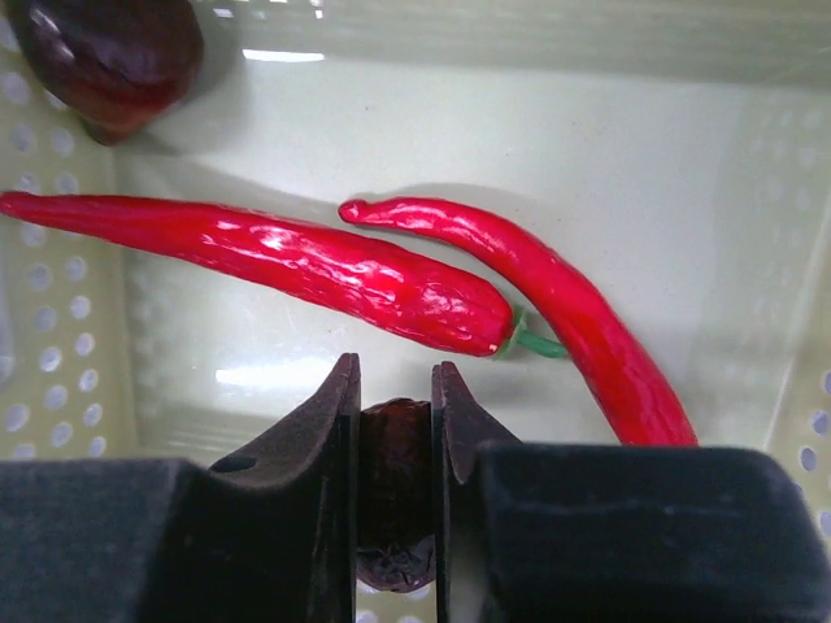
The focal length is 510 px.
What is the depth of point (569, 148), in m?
0.18
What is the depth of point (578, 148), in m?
0.18
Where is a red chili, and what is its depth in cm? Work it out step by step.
Position in the image: (405, 292)
Endpoints: (92, 196), (513, 327)
Size in pixels = sqrt((513 - 92)^2 + (327 - 196)^2) = 441 px
Actual size ≈ 14.5 cm
Distance = focal length * actual size / size in pixels = 510 * 14.5 / 441 = 16.8 cm
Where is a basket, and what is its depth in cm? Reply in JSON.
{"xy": [647, 133], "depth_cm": 17.5}
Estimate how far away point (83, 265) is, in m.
0.19
